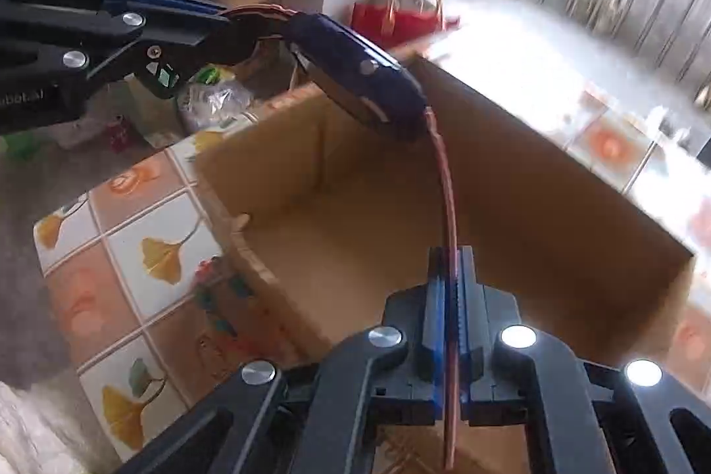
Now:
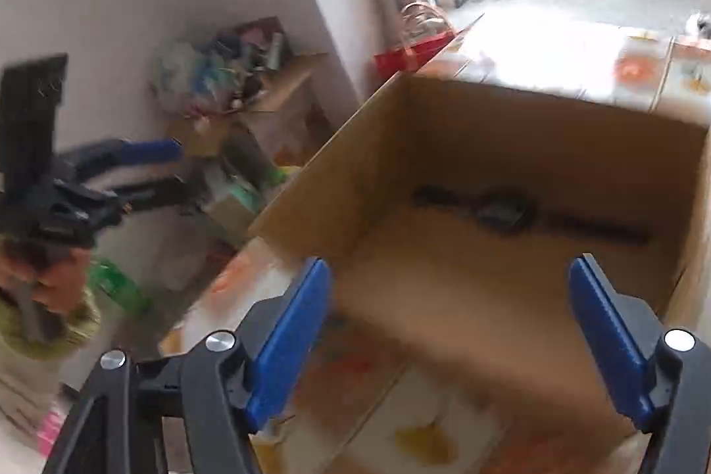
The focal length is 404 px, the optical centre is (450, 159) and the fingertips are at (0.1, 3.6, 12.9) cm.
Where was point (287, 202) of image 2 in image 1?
[243, 140]
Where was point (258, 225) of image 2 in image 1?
[197, 147]
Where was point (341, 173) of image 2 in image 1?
[310, 130]
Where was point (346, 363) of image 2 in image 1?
[241, 343]
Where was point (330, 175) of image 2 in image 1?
[299, 129]
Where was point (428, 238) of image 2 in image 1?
[364, 233]
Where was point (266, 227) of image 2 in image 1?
[206, 153]
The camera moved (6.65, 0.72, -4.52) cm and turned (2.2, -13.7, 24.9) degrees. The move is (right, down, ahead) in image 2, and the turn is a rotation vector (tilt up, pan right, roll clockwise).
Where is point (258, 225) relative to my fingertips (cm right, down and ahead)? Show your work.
Match in image 1: (197, 147)
Lens distortion: significant, but it mostly cancels in the depth
Corrected for the turn = (197, 147) rotated by (-2.2, 13.7, -24.9) degrees = (332, 240)
Shift in x = 332 - 258 = 74 px
Pixels from centre = 332 - 450 = -118 px
Depth = (focal length * move right - pixels from centre * move ahead) / shift = (404 * 6.65 - (-118) * (-4.52)) / 74 = (2686.6 - 533.36) / 74 = 2153.24 / 74 = 29.1 cm
Right of the camera ~ -15.2 cm
Down from the camera ~ 5.2 cm
Offset = (right, down, depth) - fingertips = (-15.2, 5.2, 29.1) - (0.1, 3.6, 12.9) = (-15.3, 1.6, 16.2) cm
Would closing now pinch that exact spot? no
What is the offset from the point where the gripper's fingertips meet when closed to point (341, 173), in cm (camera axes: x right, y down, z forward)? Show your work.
Match in image 1: (310, 130)
Lens distortion: small
Corrected for the turn = (310, 130) rotated by (-2.2, 13.7, -24.9) degrees = (413, 185)
Shift in x = 413 - 341 = 72 px
Pixels from centre = 413 - 450 = -37 px
Depth = (focal length * move right - pixels from centre * move ahead) / shift = (404 * 6.65 - (-37) * (-4.52)) / 72 = (2686.6 - 167.24) / 72 = 2519.36 / 72 = 35.0 cm
Right of the camera ~ -9.7 cm
Down from the camera ~ 1.2 cm
Offset = (right, down, depth) - fingertips = (-9.7, 1.2, 35.0) - (0.1, 3.6, 12.9) = (-9.8, -2.4, 22.1) cm
Would closing now pinch that exact spot? no
